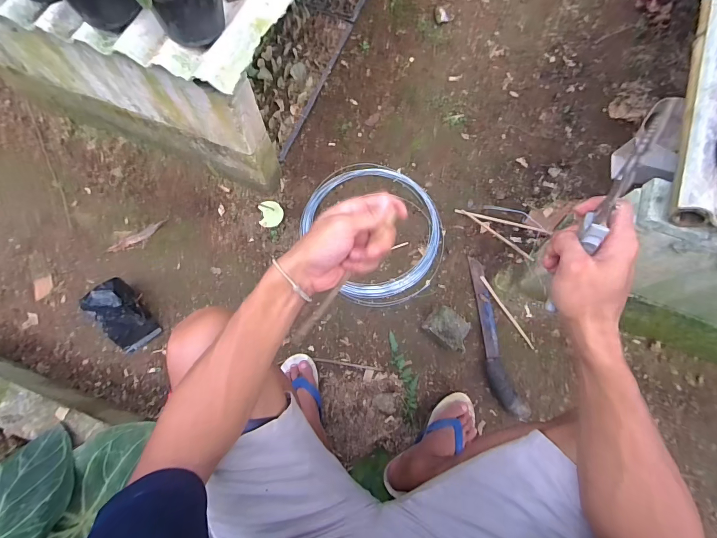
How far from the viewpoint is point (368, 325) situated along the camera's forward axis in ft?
2.873

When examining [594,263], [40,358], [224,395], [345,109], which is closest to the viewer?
[594,263]

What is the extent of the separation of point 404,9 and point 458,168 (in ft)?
1.985

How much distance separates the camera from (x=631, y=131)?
0.999 metres

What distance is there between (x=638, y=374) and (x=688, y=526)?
2.066ft

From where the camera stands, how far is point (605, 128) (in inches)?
40.30

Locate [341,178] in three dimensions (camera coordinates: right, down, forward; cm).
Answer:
(-4.7, -25.0, 97.6)

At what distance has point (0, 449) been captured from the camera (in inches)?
27.34

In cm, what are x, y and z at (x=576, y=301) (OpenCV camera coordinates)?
(20.5, 3.1, 33.1)

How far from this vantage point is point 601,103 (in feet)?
3.459

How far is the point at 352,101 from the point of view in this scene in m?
1.053

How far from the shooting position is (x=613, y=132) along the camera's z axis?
3.335ft

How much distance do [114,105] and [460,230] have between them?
0.905 meters

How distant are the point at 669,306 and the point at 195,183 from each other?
1.132 metres

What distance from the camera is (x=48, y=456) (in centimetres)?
62.2

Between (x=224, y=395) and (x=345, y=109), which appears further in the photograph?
(x=345, y=109)

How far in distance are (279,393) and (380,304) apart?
44.7 cm

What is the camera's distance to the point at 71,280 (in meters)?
0.896

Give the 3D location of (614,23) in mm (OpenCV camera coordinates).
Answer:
(837, -803, 1150)

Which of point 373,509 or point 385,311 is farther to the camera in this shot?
point 385,311

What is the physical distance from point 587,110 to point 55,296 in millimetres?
1552

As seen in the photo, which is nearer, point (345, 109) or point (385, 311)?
point (385, 311)

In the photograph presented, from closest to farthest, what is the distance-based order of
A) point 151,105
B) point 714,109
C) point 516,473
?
1. point 516,473
2. point 714,109
3. point 151,105
